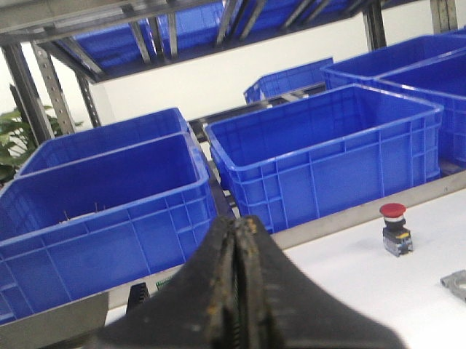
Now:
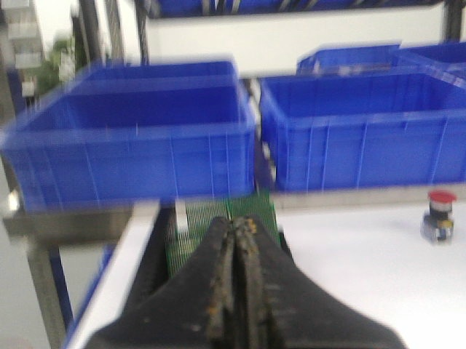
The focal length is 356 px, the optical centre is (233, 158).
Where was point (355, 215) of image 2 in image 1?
[322, 242]
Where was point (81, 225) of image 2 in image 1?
[56, 322]
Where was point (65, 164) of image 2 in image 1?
[26, 265]
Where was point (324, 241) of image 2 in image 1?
hidden
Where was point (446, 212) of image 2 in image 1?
[401, 224]
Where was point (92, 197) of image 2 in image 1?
[60, 290]
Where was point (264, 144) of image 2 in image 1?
[225, 189]
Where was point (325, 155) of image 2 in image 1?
[280, 192]
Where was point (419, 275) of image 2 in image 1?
[389, 290]
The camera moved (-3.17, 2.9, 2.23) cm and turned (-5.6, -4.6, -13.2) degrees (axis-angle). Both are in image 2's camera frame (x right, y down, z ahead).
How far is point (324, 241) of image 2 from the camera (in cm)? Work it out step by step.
Match in image 1: hidden, so can't triangulate
Depth by eye ≈ 56.5 cm
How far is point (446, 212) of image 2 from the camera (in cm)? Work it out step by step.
Match in image 1: (401, 224)
Lens distortion: small
Without the rotation = (401, 224) rotated by (5.6, 4.6, 13.2) degrees = (417, 231)
Parallax in x = 417 - 446 = -29 px
Pixels from centre = 417 - 233 = 184 px
Depth = (focal length × move right - pixels from centre × move ahead) / parallax = (356 × (-3.17) - 184 × 2.23) / (-29) = (-1128.52 - 410.32) / (-29) = -1538.84 / (-29) = 53.1 cm
